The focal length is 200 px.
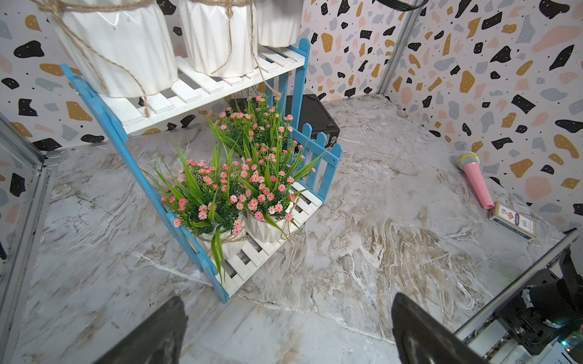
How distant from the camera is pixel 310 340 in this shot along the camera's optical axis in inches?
13.16

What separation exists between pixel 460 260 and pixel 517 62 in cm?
54.2

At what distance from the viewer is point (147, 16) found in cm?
18.5

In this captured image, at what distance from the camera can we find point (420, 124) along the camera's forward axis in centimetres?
82.3

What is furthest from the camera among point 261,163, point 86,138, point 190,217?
point 86,138

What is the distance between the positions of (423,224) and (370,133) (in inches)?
13.03

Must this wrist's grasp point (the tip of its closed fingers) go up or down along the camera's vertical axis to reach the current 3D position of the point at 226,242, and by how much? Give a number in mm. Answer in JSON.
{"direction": "down", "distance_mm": 32}

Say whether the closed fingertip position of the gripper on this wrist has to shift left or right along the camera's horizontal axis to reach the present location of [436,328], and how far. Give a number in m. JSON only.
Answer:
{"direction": "right", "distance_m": 0.052}

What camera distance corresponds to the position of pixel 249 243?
395mm

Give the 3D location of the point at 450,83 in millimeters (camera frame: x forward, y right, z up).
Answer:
(700, 559, 338)

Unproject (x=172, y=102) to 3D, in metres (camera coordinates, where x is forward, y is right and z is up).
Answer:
(0.219, -0.125, 0.086)

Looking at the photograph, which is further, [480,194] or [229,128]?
[480,194]

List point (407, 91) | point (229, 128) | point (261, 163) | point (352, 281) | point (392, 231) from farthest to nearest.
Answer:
point (407, 91)
point (392, 231)
point (352, 281)
point (229, 128)
point (261, 163)

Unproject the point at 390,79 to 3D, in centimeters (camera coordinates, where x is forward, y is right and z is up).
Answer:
(88.2, 44.3, 44.2)

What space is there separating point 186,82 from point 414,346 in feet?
1.02

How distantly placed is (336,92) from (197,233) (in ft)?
2.53

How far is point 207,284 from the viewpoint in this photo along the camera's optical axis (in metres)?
0.37

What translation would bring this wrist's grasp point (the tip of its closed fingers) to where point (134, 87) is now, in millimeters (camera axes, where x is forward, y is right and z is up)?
(109, -154, 145)

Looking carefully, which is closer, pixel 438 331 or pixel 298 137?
pixel 438 331

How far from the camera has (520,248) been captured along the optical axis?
488mm

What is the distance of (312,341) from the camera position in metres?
0.33

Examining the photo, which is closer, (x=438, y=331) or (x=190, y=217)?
(x=438, y=331)

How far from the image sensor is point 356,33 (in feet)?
2.27

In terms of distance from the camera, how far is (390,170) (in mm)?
603

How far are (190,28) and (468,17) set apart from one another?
825 millimetres

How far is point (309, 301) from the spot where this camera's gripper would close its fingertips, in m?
0.31

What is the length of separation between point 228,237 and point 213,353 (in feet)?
0.54
